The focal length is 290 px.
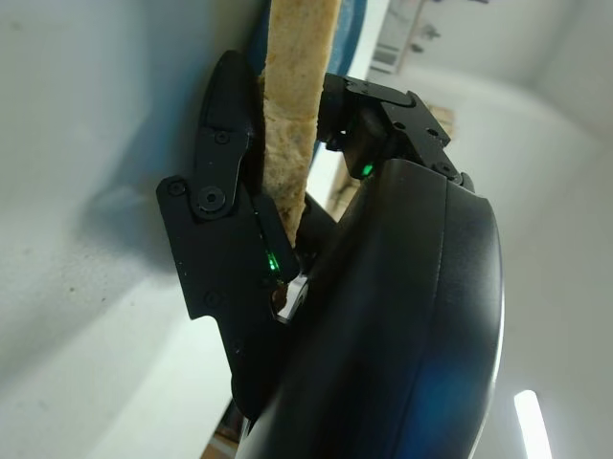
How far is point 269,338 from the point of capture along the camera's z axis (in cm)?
7.6

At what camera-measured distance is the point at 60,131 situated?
68mm

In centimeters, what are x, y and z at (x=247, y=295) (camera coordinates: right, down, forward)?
(-1.4, 1.9, 7.9)

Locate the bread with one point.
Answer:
(292, 114)

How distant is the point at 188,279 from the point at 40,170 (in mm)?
43

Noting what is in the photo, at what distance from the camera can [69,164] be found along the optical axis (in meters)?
0.073

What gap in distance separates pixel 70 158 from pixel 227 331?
0.196 ft

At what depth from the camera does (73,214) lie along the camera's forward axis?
80mm

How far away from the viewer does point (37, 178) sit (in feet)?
0.220

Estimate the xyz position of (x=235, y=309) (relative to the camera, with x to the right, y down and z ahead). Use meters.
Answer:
(-0.017, 0.022, 0.077)

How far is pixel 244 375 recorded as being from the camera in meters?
0.074

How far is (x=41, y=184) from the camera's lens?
0.069 metres

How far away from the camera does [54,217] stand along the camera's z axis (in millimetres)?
75
